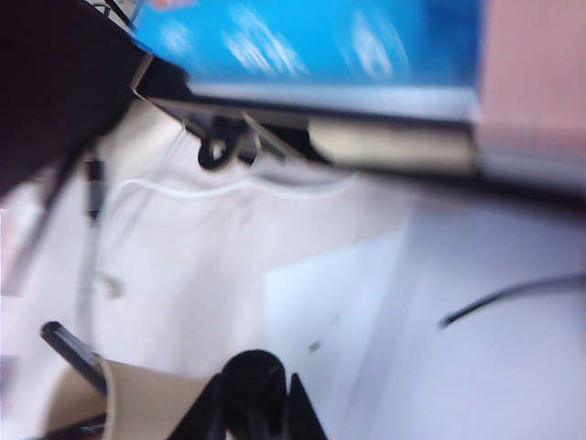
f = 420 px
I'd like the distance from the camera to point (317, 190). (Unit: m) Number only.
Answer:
0.32
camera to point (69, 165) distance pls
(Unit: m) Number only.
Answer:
0.61
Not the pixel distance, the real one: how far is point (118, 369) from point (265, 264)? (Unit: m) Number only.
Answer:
0.12
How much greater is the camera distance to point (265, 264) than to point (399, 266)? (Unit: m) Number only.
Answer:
0.07
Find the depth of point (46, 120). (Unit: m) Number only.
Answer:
0.46
